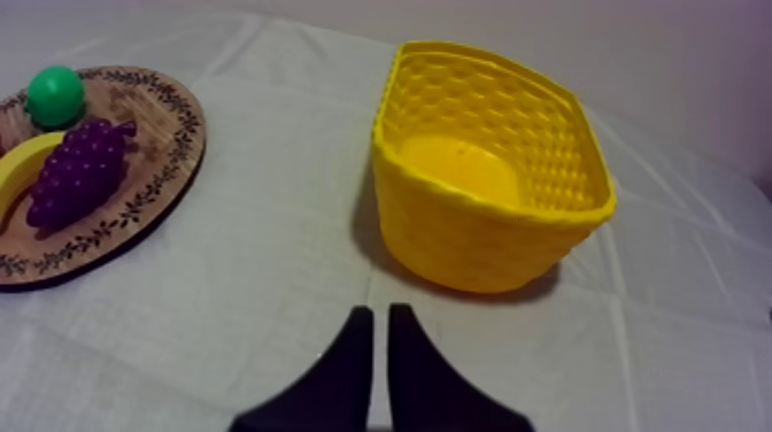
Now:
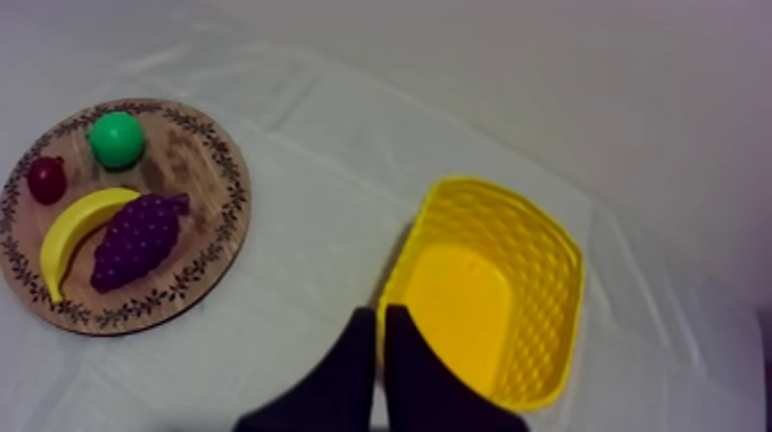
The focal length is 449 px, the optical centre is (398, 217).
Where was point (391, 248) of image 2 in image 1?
[368, 147]
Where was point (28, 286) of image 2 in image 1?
out of view
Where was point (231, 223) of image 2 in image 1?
[186, 145]
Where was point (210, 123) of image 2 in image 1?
[153, 73]
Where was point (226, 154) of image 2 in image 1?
[173, 93]
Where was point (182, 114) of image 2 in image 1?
[122, 73]
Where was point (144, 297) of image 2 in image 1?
[91, 230]
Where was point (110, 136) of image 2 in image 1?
[47, 86]
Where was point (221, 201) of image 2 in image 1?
[172, 130]
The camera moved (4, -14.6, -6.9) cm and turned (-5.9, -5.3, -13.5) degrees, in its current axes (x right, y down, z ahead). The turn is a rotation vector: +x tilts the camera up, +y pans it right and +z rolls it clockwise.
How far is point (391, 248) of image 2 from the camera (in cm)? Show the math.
In image 1: (368, 147)
Lens distortion: small
Corrected for the turn = (368, 147) rotated by (5.9, 5.3, 13.5) degrees = (432, 99)
Parallax in y = 99 - 248 = -149 px
Pixels from centre = 99 - 217 = -118 px
Depth = (focal length * move down - pixels from centre * move ahead) / parallax = (449 * (-14.6) - (-118) * (-6.9)) / (-149) = (-6555.4 - 814.2) / (-149) = -7369.6 / (-149) = 49.5 cm
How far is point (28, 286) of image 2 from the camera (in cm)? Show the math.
In image 1: out of view, so can't triangulate
Depth by eye: about 32.5 cm
